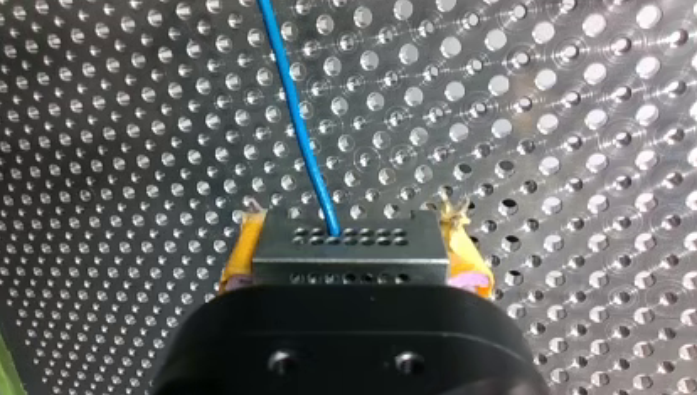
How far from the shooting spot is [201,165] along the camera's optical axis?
0.309m

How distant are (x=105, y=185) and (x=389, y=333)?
0.318 meters

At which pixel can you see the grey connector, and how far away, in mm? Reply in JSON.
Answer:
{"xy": [347, 239], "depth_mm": 112}

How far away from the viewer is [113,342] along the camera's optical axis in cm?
40.5

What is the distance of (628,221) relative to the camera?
0.235m

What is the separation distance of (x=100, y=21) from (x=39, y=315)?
27.0 cm

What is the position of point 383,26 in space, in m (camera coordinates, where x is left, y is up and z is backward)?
(-0.016, 0.082, -0.241)

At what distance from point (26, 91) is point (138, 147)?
92mm

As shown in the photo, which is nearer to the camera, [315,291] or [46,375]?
[315,291]

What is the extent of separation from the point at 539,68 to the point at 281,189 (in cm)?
15.1

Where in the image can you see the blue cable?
(297,113)

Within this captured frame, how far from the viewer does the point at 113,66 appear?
12.14 inches

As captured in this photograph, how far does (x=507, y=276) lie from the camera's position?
0.881 feet

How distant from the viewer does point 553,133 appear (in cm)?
23.2

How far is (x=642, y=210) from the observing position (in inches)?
9.10

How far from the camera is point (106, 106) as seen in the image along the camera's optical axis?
318mm

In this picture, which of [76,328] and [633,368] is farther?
[76,328]

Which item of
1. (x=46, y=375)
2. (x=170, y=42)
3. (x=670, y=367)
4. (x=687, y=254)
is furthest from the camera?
(x=46, y=375)

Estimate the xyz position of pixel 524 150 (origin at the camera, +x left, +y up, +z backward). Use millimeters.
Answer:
(-84, 22, -241)
